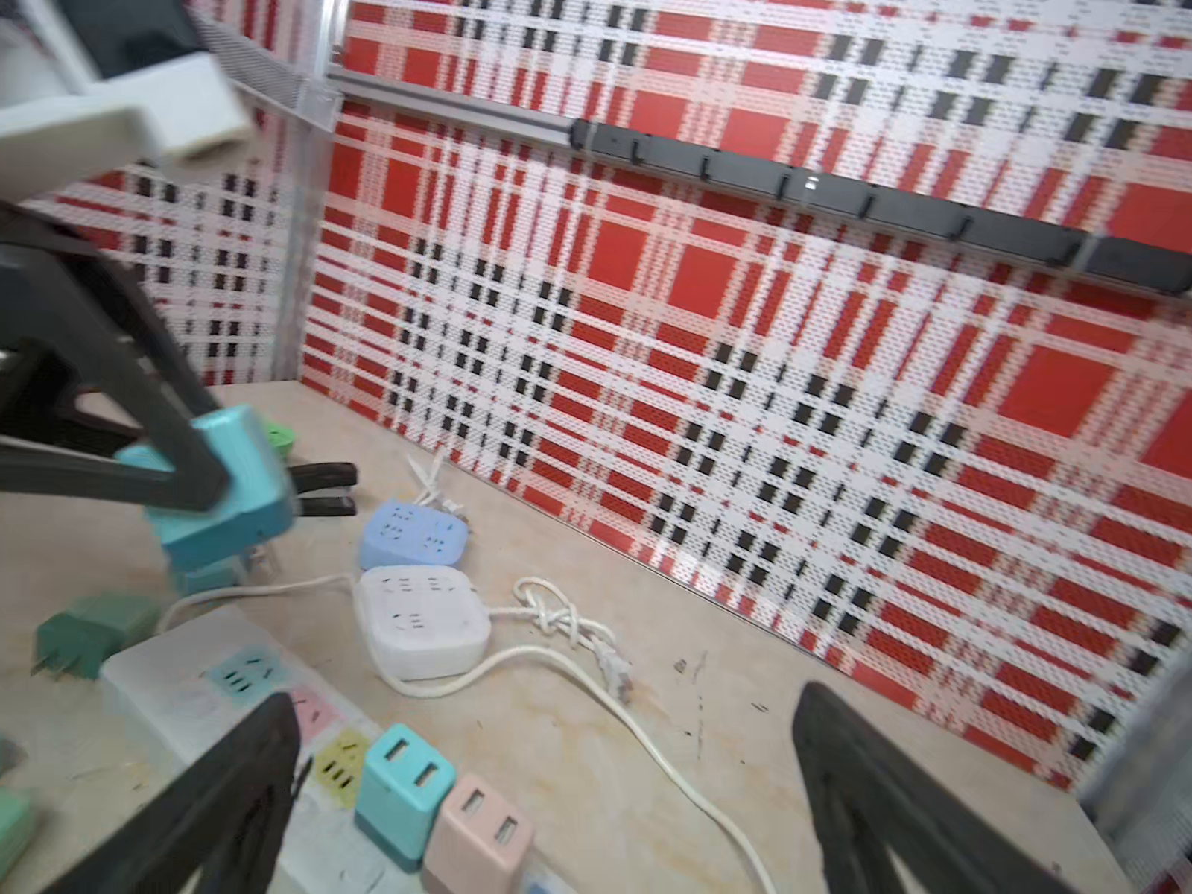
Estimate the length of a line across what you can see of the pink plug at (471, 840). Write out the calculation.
True size ≈ 4.1 cm
Edge pixels: (434, 828), (525, 858)
Size in pixels = √((525 - 434)² + (858 - 828)²) = 96 px
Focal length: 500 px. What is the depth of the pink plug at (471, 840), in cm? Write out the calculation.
Depth = focal length · true size / size in pixels = 500 · 4.1 / 96 = 21.4 cm
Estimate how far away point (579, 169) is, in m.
0.657
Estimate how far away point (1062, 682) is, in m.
0.520
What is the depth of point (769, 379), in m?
0.611
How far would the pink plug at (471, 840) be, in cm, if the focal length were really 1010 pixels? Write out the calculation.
Depth = focal length · true size / size in pixels = 1010 · 4.1 / 96 = 43.1 cm
